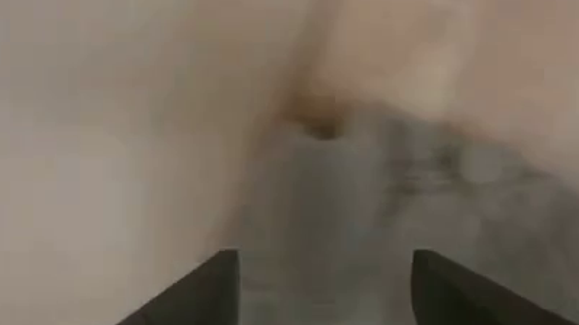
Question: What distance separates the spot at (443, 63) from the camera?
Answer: About 0.154 m.

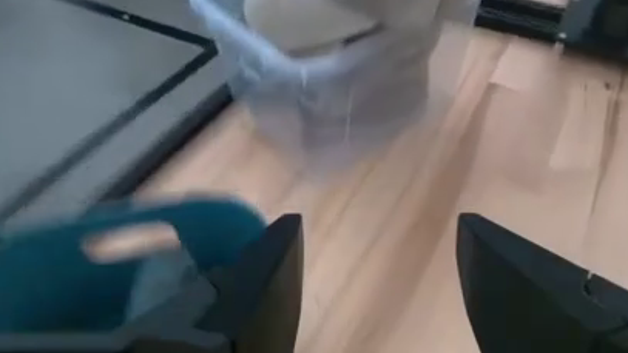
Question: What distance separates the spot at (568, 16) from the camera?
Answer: About 0.644 m.

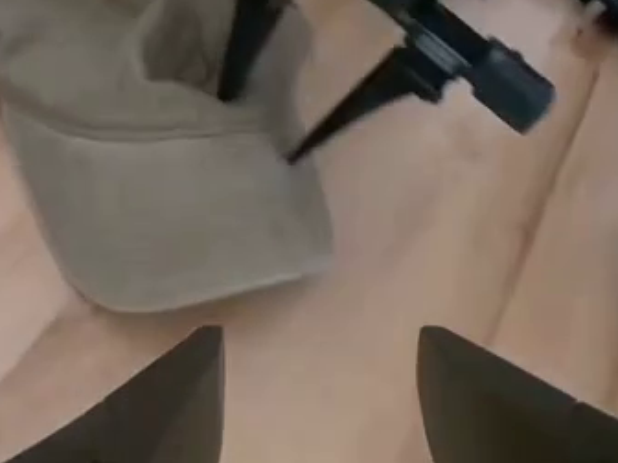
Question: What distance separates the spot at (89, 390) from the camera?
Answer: About 0.244 m.

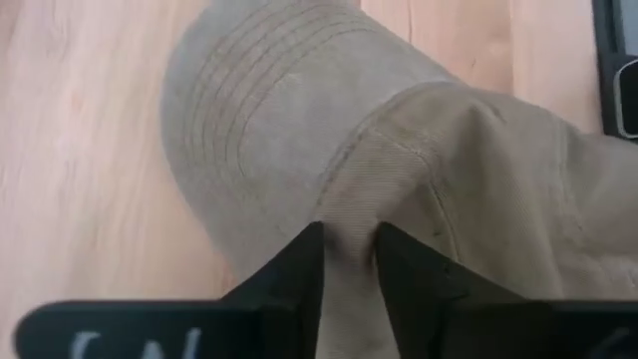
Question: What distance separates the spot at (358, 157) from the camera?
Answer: About 0.105 m.

